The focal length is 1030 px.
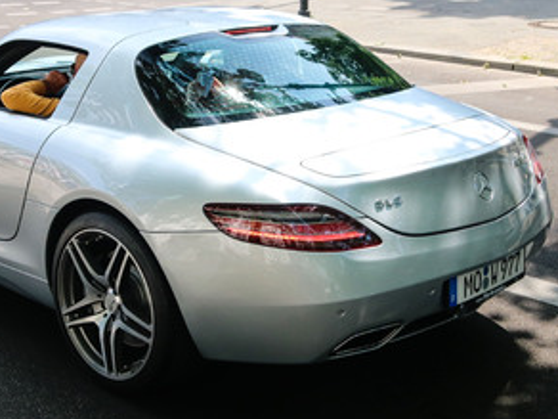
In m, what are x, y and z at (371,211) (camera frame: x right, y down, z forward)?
(0.31, 0.01, 3.48)

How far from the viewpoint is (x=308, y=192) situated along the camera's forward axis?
3436 millimetres

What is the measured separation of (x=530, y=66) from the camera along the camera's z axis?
12123 millimetres

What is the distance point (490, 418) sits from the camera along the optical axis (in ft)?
12.5

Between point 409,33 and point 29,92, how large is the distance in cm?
1138

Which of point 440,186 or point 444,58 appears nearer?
point 440,186

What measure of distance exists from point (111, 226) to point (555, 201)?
3.80 m

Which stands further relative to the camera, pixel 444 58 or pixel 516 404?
pixel 444 58

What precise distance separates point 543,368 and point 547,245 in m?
1.66

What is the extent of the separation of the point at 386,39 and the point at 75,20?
34.4 feet

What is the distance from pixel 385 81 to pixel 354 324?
1531 mm

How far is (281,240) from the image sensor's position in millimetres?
3377

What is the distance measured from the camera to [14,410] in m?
3.87

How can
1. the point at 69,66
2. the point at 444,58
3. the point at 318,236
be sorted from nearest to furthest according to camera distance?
the point at 318,236
the point at 69,66
the point at 444,58

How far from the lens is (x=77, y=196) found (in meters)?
3.88

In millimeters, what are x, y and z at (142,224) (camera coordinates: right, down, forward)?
(-484, 54, 3603)

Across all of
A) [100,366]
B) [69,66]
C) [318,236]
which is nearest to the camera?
[318,236]

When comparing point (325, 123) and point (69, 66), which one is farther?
point (69, 66)

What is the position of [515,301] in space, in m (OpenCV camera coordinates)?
(1.12, 0.43, 4.98)

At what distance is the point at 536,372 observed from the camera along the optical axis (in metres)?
4.20

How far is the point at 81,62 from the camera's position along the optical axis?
4.36m

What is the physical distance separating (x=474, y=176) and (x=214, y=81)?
1.09m

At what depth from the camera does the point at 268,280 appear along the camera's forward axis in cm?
338
